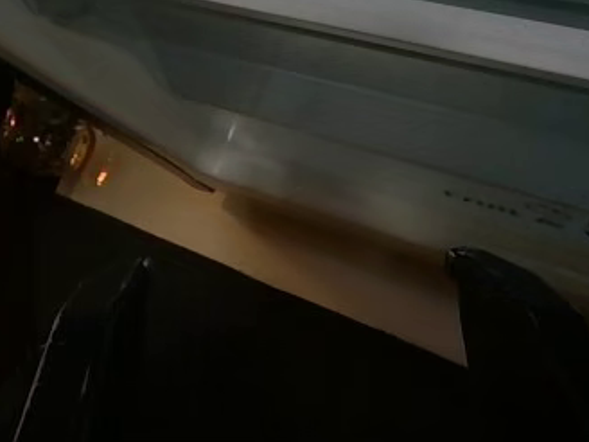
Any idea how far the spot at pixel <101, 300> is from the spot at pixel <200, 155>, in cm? 47.4 cm
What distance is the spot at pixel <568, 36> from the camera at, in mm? 183 mm
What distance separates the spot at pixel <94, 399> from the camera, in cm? 7.6 cm
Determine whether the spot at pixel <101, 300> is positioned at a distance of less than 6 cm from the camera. no
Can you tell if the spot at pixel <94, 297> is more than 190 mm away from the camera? no
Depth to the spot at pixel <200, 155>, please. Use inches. 21.7 in
